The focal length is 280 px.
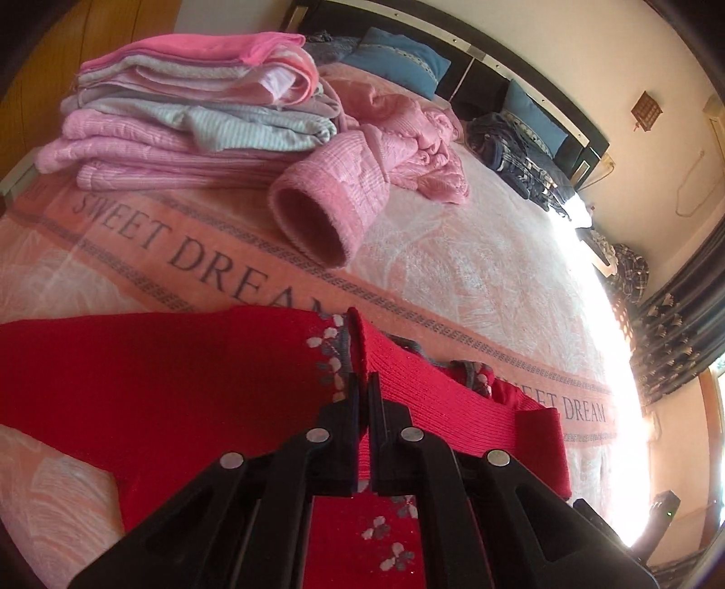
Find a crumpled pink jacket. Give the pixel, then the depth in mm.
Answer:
(363, 181), 319 mm

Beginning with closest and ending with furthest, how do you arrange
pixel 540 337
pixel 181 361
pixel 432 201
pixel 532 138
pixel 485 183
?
pixel 181 361 < pixel 540 337 < pixel 432 201 < pixel 485 183 < pixel 532 138

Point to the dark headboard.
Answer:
(499, 59)

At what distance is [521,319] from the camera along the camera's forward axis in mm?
420

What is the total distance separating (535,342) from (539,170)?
90.5 centimetres

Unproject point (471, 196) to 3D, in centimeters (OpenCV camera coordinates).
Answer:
(27.2, -27.5, 61.1)

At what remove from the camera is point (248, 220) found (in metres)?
0.30

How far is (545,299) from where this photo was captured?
497 millimetres

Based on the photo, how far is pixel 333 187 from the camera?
0.824 ft

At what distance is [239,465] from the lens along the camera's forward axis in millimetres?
65

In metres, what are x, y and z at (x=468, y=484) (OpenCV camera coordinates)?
(0.031, 0.051, 0.065)

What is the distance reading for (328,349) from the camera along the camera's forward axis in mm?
252

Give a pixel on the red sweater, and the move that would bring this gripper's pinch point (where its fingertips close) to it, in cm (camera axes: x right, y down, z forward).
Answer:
(181,385), offset (-14.3, 2.7, 5.1)

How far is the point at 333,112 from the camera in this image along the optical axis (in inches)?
11.51

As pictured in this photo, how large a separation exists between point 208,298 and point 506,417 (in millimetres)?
336

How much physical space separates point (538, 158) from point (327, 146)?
1103mm

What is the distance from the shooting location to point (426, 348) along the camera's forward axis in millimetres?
302

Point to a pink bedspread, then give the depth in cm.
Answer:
[453, 254], 42.7 cm

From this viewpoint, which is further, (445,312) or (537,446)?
(445,312)

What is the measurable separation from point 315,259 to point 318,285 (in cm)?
3.2

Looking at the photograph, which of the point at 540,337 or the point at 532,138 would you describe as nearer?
the point at 540,337
